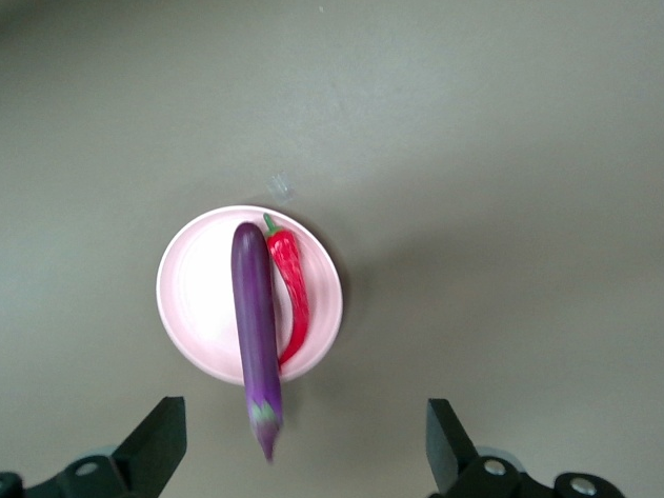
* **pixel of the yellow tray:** not found
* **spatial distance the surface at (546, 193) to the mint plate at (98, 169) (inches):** not in frame
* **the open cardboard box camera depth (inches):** not found
* **estimated depth of the surface at (499, 437) (inches):** 18.3
* **depth to the pink plate (inches):** 17.5
